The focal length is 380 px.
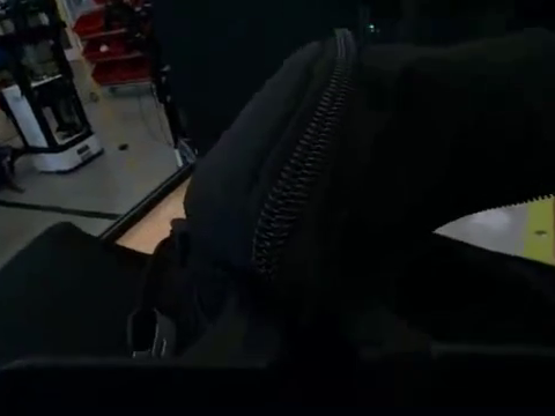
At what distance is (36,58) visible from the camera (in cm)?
301.9

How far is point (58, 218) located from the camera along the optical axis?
2.584m

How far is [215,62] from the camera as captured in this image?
148.8cm

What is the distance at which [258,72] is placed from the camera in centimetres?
143.4

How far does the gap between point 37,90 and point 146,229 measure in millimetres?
3207

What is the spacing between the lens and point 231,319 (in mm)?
68

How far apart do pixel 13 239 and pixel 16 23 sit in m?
1.674

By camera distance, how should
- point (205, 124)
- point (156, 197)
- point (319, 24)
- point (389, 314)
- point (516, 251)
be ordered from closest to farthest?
1. point (389, 314)
2. point (516, 251)
3. point (156, 197)
4. point (319, 24)
5. point (205, 124)

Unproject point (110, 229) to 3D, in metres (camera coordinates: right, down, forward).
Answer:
(-0.274, 0.035, 0.594)

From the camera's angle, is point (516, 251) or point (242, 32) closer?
point (516, 251)

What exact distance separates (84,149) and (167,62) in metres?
2.250

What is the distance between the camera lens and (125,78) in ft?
14.156

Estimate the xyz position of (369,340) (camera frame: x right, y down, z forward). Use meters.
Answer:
(0.015, 0.021, 0.061)

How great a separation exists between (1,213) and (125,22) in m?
1.788

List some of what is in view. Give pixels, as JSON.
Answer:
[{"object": "bag", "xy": [397, 173]}]

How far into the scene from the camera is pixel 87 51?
438.3cm

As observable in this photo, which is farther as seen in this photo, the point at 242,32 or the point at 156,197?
the point at 242,32

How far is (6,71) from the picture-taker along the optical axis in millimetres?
3043
